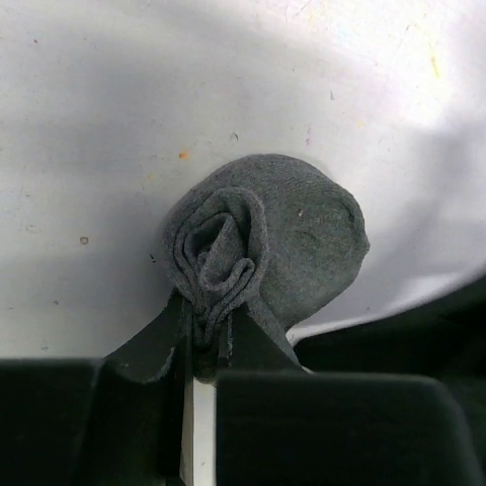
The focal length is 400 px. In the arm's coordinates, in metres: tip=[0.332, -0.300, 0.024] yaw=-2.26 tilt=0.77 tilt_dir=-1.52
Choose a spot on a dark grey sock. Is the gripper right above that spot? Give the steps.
Dark grey sock: at (266, 235)
Spot straight below the gripper: (197, 279)
Gap right in the image ~ 0.014 m
Gap up in the image ~ 0.024 m
Image right, in the arm's axes = (cos(yaw), sin(yaw)) = (cos(-2.26), sin(-2.26)) = (-0.636, -0.772)
Image up, in the arm's axes = (-sin(yaw), cos(yaw)) = (0.772, -0.636)
Move = gap right * image right + gap up * image up = 0.014 * (-0.636, -0.772) + 0.024 * (0.772, -0.636) = (0.010, -0.026) m
Goal = tip + move = (0.332, -0.300) + (0.010, -0.026) = (0.342, -0.326) m
Length of the move = sqrt(0.010**2 + (-0.026)**2) = 0.028 m
Lined up (within 0.02 m)? 0.028 >= 0.02, so no
